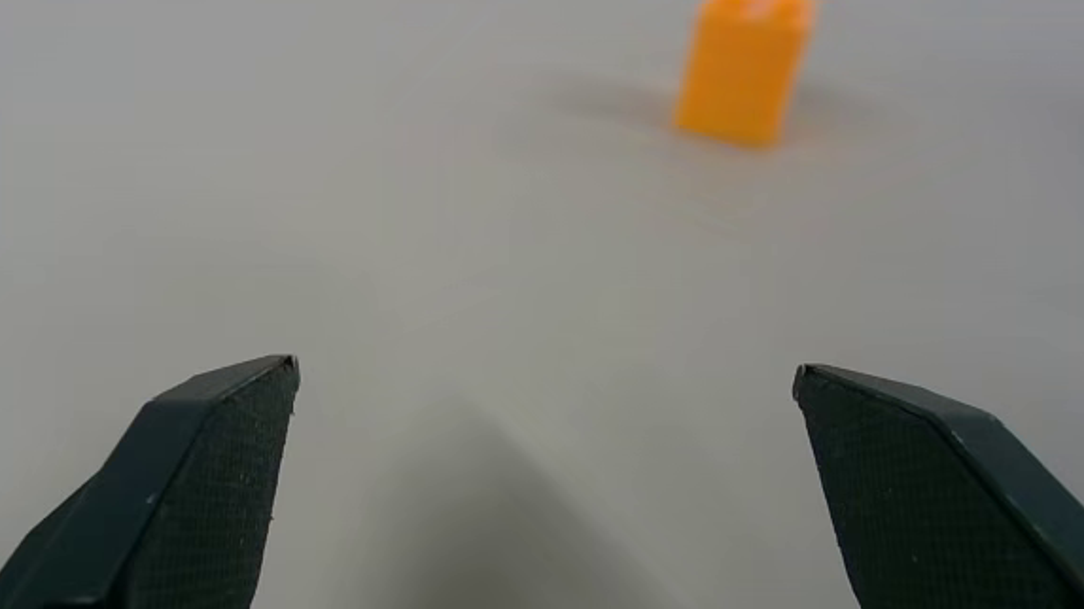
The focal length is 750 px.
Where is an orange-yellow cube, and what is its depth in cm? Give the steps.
Location: (744, 53)
Endpoints: (693, 40), (795, 70)
Size in pixels = √((795 − 693)² + (70 − 40)²) = 106 px
True size ≈ 3.1 cm
Distance = focal length × true size ÷ size in pixels = 750 × 3.1 ÷ 106 = 21.9 cm
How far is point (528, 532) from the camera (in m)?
0.13
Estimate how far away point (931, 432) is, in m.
0.07
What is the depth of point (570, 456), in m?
0.14
